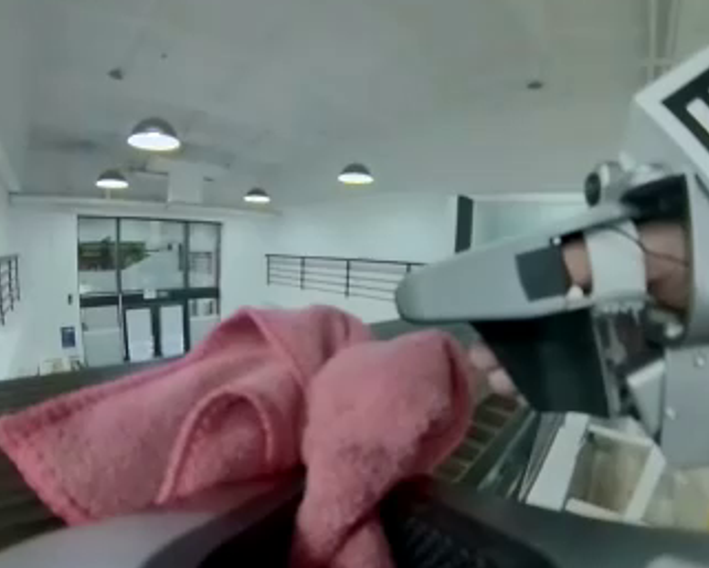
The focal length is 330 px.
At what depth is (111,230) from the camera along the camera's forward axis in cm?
594.4

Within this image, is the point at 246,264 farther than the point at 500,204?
Yes

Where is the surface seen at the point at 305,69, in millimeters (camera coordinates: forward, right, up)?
(4030, -615, 2909)

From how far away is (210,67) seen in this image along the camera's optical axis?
3.73 metres

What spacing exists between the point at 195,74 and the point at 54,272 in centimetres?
460.7

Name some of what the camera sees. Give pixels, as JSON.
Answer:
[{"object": "cloth", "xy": [263, 409]}]

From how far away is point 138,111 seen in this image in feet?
14.28

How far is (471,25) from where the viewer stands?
2.98 m

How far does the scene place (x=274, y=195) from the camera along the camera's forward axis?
8037 millimetres

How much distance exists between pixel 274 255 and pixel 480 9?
698.8 cm

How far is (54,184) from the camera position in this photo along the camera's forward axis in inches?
185.08

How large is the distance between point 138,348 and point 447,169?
291.55 inches

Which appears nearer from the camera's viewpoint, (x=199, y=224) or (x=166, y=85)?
(x=166, y=85)

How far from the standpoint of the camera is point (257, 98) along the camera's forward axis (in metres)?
4.65

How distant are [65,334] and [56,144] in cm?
369.9

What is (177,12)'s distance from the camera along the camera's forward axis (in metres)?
2.63

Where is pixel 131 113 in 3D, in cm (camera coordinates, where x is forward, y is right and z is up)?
(435.9, -353.9, 281.4)
